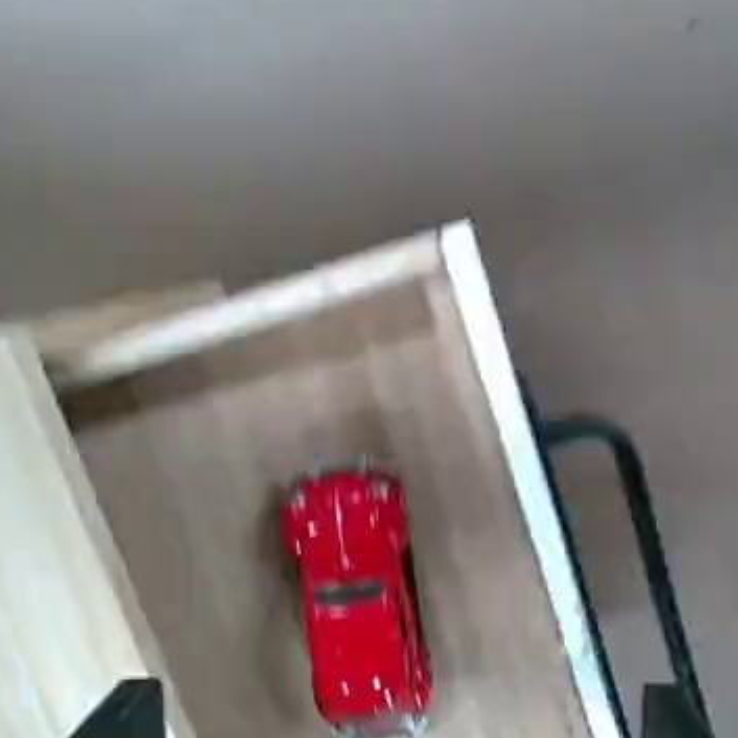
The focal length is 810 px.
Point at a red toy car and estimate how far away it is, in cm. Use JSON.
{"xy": [348, 536], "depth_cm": 28.9}
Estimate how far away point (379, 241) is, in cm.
41.3
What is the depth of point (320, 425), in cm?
30.6
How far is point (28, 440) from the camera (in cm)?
22.7
